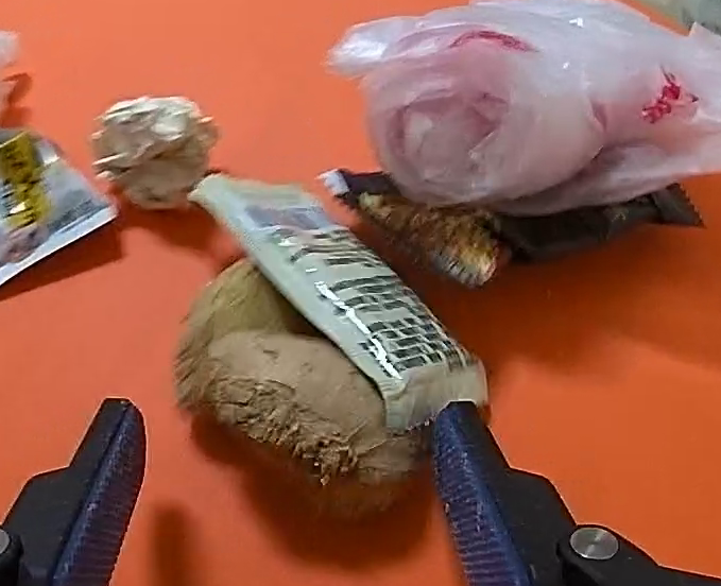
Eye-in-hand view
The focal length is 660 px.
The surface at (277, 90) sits 20.3 centimeters from the camera.
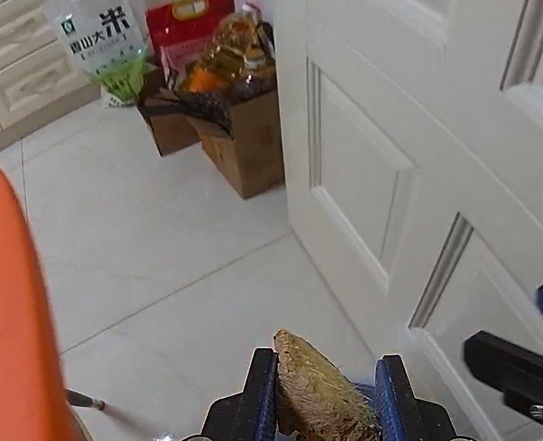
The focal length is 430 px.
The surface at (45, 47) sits 126.2 centimeters from the camera.
